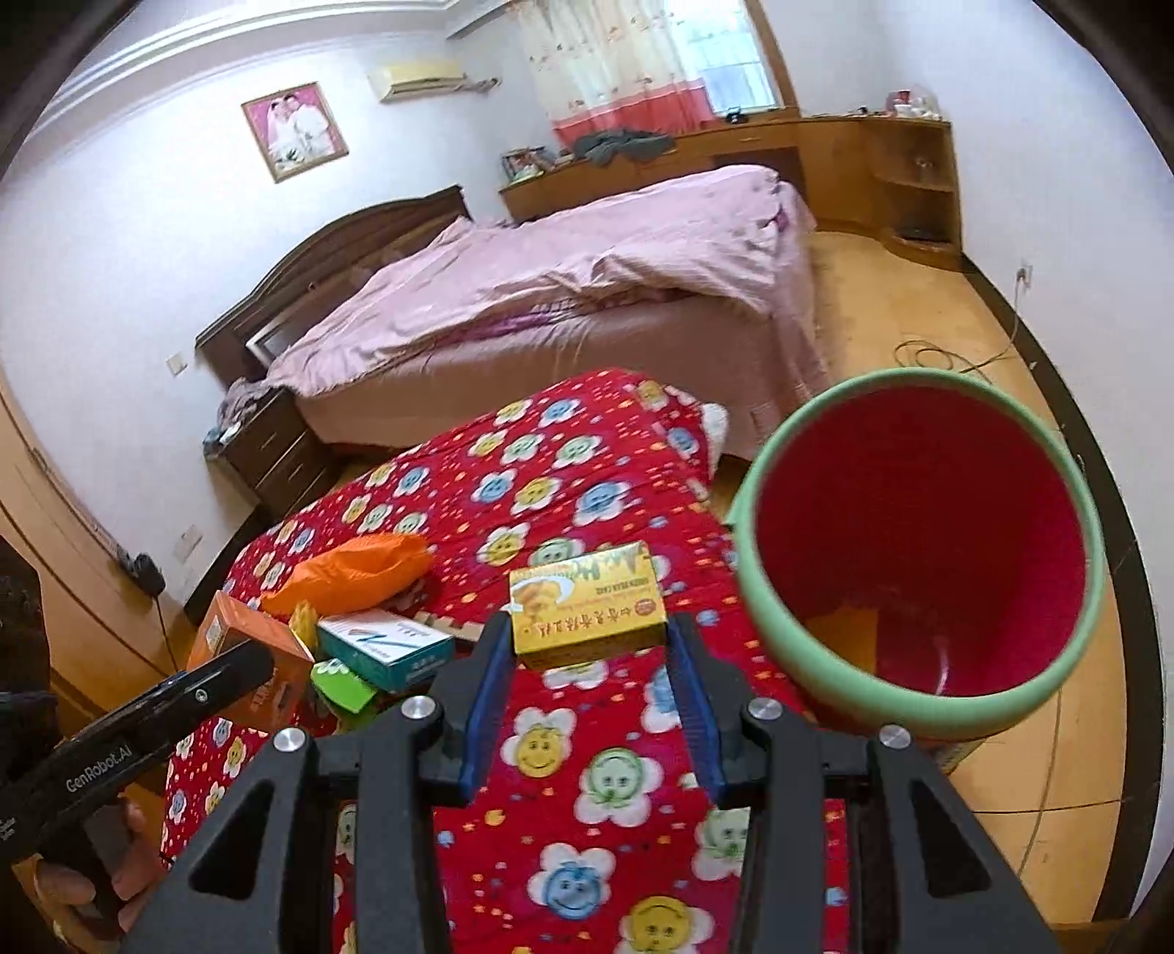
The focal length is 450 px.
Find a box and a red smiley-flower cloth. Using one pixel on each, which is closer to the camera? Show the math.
Box: pixel (588, 607), depth: about 11.6 cm
Red smiley-flower cloth: pixel (593, 842), depth: about 15.6 cm
Depths: 11.6 < 15.6
Answer: box
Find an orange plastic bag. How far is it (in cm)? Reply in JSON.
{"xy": [365, 571], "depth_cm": 26.1}
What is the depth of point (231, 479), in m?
1.595
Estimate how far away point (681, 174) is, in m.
2.355
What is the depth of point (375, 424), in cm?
145.2
